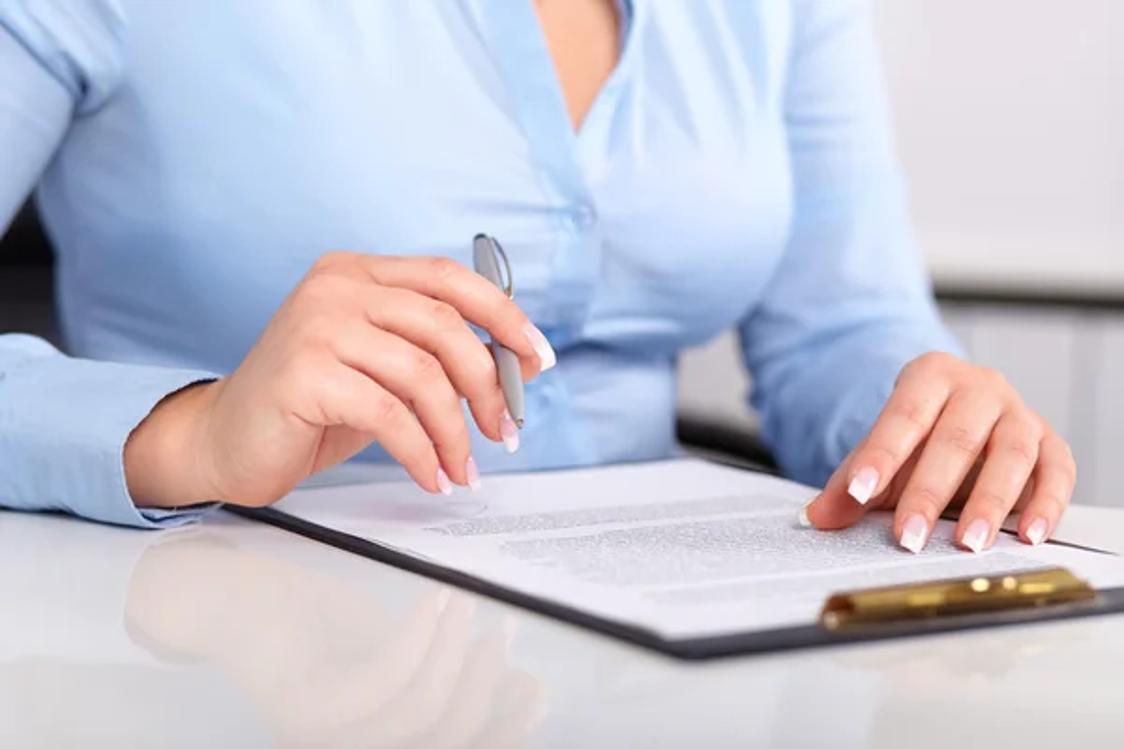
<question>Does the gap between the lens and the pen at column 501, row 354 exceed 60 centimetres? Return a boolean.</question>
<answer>true</answer>
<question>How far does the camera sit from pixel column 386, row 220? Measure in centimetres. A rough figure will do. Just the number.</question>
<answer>115</answer>
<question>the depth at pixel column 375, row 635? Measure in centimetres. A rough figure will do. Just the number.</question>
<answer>81</answer>
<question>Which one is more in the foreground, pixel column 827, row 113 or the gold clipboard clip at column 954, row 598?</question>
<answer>gold clipboard clip at column 954, row 598</answer>
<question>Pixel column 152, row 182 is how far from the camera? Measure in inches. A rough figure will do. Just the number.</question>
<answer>45</answer>
